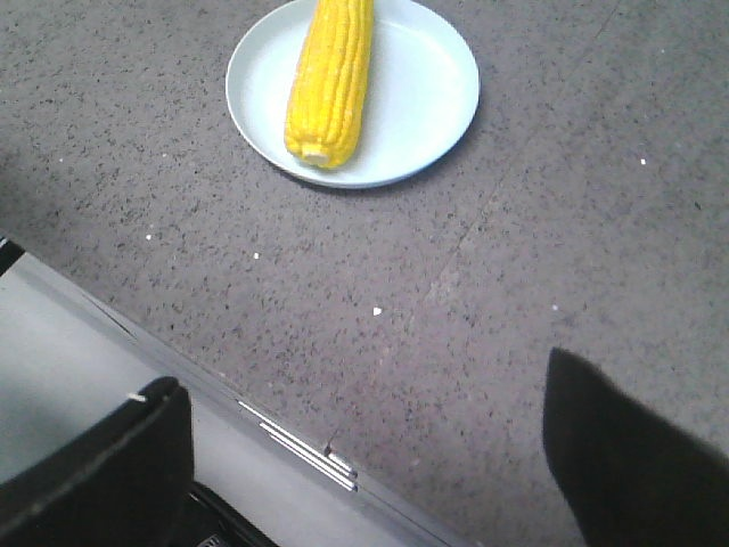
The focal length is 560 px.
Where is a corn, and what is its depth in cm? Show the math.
Pixel: (330, 84)
Opposite edges: (297, 76), (365, 86)
Apparent span = sqrt((365 - 297)^2 + (86 - 76)^2) = 69 px
Real span ≈ 4.8 cm
Depth = focal length * real span / apparent span = 560 * 4.8 / 69 = 39.0 cm
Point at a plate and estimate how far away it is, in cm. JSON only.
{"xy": [422, 103], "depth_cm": 42.6}
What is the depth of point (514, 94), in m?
0.44
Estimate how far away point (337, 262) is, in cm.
37.0
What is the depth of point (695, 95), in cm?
43.9
